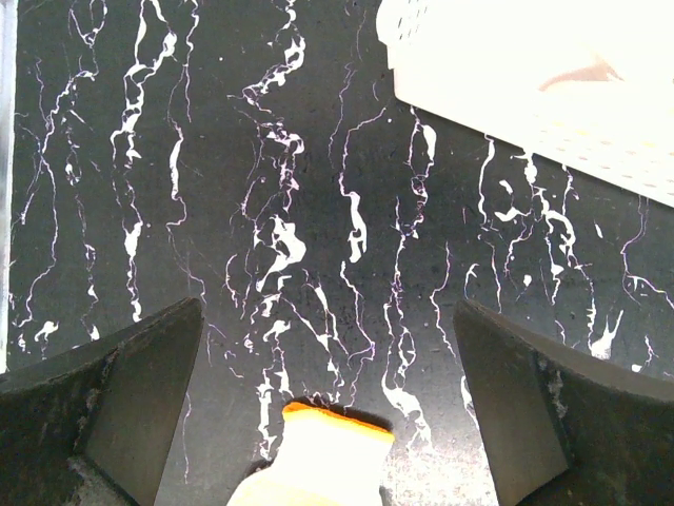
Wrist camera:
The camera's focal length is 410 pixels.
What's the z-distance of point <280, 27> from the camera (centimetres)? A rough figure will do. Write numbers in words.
Thirty-three centimetres.

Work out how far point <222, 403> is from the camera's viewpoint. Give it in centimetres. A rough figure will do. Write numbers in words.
Thirty-one centimetres.

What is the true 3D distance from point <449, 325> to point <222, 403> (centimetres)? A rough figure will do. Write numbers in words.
Eighteen centimetres.

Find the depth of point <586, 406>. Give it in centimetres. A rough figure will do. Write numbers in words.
Seven centimetres.

